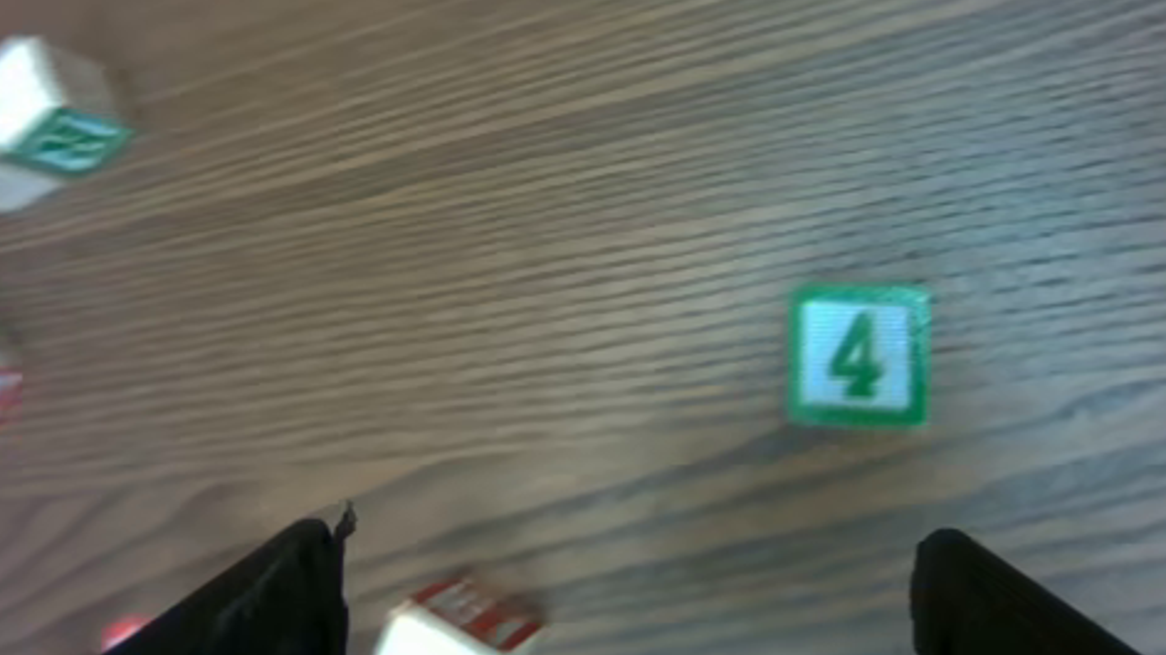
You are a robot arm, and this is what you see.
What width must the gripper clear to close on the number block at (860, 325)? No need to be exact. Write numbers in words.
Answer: Three centimetres.
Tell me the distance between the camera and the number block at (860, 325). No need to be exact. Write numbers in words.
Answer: Seventeen centimetres.
